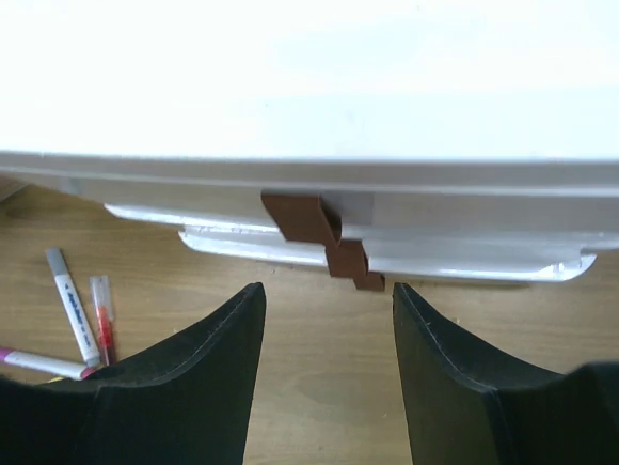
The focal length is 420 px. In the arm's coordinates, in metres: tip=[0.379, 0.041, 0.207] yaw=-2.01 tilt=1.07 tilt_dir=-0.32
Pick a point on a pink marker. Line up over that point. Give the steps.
Pink marker: at (75, 370)
Where the gripper would land: (389, 306)
Offset right in the image ≈ -0.283 m
Offset up in the image ≈ -0.052 m
Image right, in the arm's axes = (cos(yaw), sin(yaw)) = (cos(-2.01), sin(-2.01)) = (-0.425, -0.905)
Image up, in the arm's axes = (-sin(yaw), cos(yaw)) = (0.905, -0.425)
Move = offset right · image right + offset up · image up = -0.283 · (-0.425, -0.905) + (-0.052) · (0.905, -0.425) = (0.073, 0.278) m
New position = tip + move = (0.379, 0.041) + (0.073, 0.278) = (0.452, 0.319) m
Length of the move = √(0.073² + 0.278²) = 0.287 m
Already lined up (within 0.02 m)? 0.287 ≥ 0.02, so no
